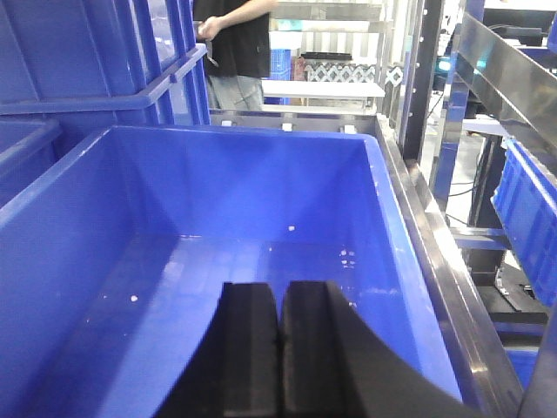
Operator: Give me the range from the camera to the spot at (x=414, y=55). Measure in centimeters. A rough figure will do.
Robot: Its depth is about 88 centimeters.
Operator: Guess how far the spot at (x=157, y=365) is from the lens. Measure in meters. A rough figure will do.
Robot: Its depth is about 0.44 meters.
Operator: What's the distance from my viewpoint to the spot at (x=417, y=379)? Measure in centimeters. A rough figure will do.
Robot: About 8 centimeters from the camera.
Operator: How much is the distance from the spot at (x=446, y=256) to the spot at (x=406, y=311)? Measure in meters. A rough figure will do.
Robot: Roughly 0.34 meters in a straight line.
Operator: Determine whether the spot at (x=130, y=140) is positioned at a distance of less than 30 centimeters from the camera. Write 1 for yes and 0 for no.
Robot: 0
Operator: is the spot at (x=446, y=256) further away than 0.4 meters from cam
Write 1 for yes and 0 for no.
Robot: 1
